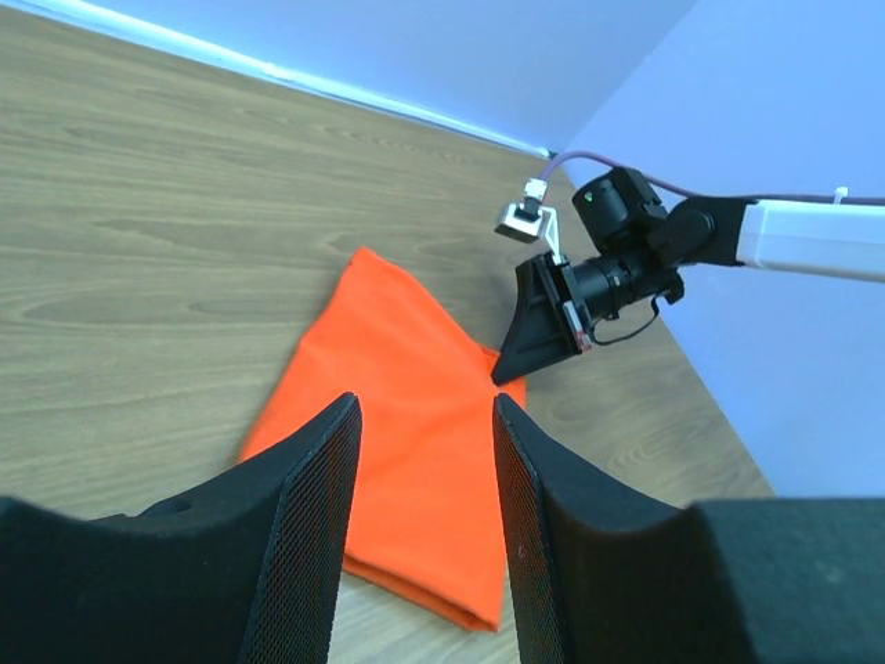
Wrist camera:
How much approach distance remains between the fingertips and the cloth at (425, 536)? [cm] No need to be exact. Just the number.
5
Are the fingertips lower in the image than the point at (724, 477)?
no
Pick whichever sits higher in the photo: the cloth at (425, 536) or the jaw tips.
the jaw tips
